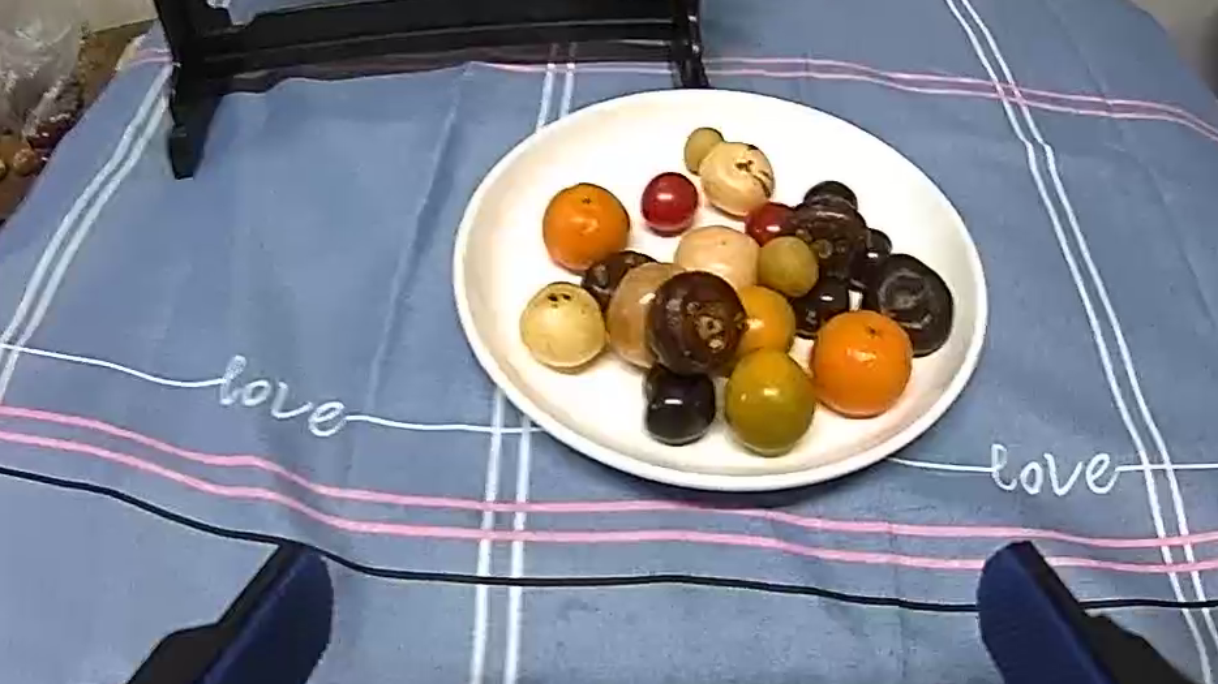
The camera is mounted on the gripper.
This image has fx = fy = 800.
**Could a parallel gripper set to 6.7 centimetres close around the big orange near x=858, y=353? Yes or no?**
yes

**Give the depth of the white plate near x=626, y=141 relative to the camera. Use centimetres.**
44.6 centimetres

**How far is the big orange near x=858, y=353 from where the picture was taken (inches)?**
13.0 inches

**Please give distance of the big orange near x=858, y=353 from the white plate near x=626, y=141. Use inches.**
7.6 inches

